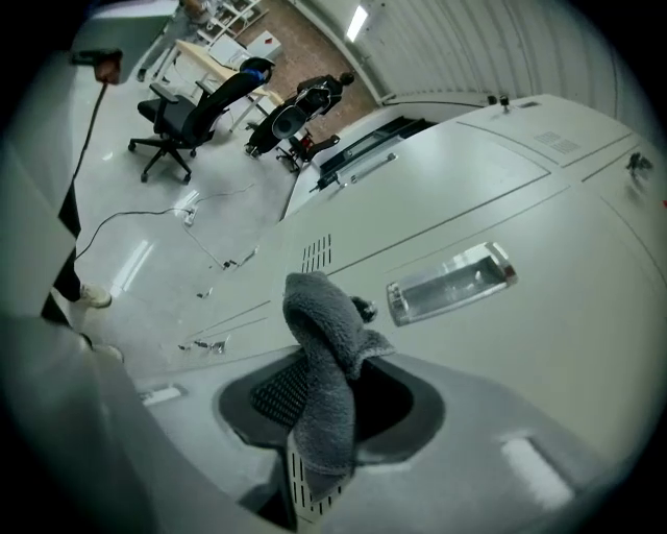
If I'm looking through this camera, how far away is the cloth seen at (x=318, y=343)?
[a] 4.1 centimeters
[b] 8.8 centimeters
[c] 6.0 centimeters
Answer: b
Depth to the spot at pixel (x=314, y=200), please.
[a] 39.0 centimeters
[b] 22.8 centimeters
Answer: a
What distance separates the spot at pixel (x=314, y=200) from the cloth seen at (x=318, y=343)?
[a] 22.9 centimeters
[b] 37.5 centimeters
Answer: b
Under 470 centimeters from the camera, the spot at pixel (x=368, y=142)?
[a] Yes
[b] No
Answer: a
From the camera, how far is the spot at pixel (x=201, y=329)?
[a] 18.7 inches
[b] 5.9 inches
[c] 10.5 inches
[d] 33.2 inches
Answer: a
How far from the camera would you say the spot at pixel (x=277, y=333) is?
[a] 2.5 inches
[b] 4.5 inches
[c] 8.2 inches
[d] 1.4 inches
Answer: c
